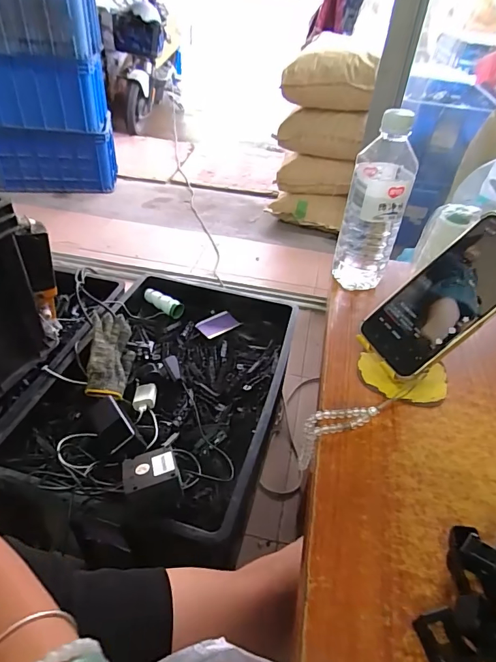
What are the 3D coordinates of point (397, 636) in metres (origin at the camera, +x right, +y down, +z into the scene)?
(0.096, 0.195, 0.267)

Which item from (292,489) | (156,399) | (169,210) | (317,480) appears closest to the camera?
(317,480)

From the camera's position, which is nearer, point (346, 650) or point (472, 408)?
point (346, 650)

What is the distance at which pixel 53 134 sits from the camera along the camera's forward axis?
2.035 metres

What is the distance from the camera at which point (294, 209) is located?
2.026 metres

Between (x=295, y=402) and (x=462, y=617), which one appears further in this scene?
(x=295, y=402)

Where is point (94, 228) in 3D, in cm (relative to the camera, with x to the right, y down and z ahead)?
(-69.2, -46.0, 188.3)

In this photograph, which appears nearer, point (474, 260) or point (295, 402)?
point (474, 260)

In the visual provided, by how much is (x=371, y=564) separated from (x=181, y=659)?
0.154m

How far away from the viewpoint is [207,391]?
0.864 meters

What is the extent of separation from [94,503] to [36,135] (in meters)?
2.019

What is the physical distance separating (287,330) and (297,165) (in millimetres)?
1232

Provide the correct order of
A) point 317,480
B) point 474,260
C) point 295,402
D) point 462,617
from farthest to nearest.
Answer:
point 295,402
point 474,260
point 317,480
point 462,617

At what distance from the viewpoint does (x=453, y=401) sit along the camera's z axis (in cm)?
42.4

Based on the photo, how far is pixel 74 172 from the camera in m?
2.126

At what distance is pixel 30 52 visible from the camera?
179.3cm

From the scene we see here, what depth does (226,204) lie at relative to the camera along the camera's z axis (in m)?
2.312

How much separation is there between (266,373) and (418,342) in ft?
1.773

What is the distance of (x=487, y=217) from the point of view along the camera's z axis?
0.396 metres

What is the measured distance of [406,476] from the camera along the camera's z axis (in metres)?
0.355

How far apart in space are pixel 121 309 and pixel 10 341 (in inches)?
10.38

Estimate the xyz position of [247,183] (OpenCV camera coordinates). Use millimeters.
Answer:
(-2, -879, 2484)

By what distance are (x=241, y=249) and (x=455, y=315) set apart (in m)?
1.535
